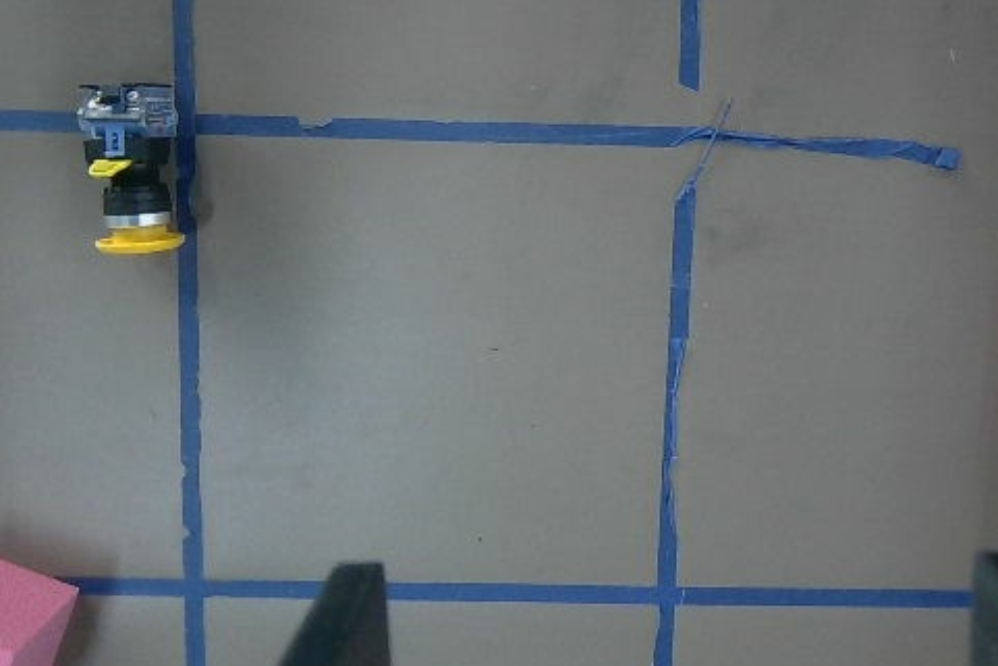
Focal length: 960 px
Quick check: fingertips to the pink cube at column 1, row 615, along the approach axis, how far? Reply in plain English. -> Close to 27.4 cm.
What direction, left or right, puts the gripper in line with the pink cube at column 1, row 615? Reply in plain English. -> Hmm, left.
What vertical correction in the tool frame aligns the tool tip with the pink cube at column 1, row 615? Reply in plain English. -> I'd say 15.2 cm down.
